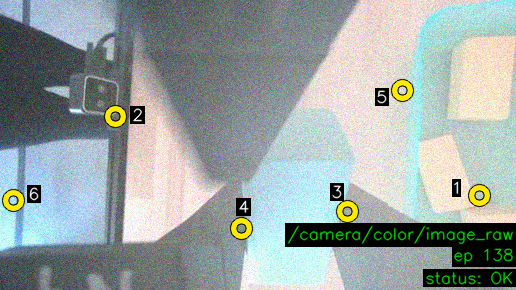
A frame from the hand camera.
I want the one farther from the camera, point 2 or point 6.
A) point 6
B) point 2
A
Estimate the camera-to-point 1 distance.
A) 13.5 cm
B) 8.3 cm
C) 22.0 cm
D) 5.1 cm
C
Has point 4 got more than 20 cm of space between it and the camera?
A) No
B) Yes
A
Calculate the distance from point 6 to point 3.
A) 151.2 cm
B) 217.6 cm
B
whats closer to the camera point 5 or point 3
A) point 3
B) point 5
A
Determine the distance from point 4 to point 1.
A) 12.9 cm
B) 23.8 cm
B
